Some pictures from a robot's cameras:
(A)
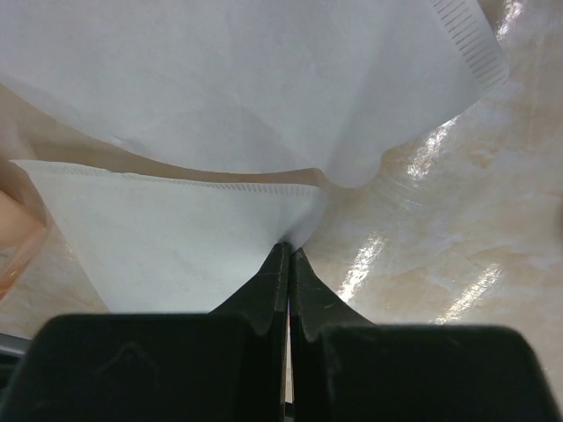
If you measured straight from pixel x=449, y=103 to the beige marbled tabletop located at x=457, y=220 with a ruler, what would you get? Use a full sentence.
Pixel x=449, y=103 and the beige marbled tabletop located at x=457, y=220 are 5 cm apart.

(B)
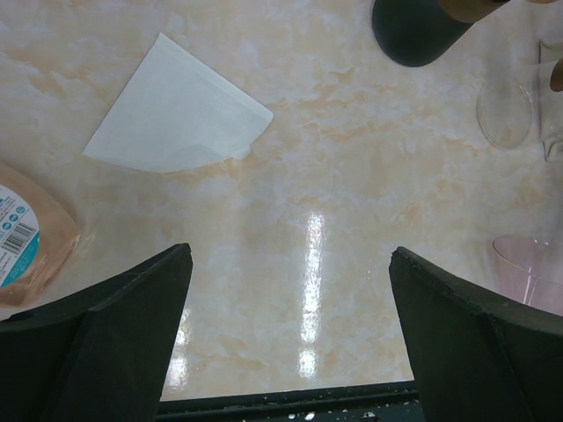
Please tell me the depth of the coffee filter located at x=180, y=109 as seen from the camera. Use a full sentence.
Relative to the camera, the coffee filter located at x=180, y=109 sits at a depth of 29 cm.

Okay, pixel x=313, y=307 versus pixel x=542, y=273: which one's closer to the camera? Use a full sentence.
Measured from the camera, the closer of pixel x=313, y=307 and pixel x=542, y=273 is pixel x=313, y=307.

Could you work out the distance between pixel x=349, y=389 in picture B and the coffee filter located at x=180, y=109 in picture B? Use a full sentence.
The Euclidean distance from pixel x=349, y=389 in picture B to the coffee filter located at x=180, y=109 in picture B measures 31 cm.

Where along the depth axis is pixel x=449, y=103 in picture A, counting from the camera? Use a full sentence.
Measured from the camera, pixel x=449, y=103 in picture A is 10 cm away.

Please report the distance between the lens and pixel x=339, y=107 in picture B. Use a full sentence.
Pixel x=339, y=107 in picture B sits 33 cm from the camera.

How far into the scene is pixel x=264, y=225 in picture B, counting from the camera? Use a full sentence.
Pixel x=264, y=225 in picture B lies at roughly 31 cm from the camera.

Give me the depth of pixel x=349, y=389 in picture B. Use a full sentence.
The estimated depth of pixel x=349, y=389 in picture B from the camera is 34 cm.

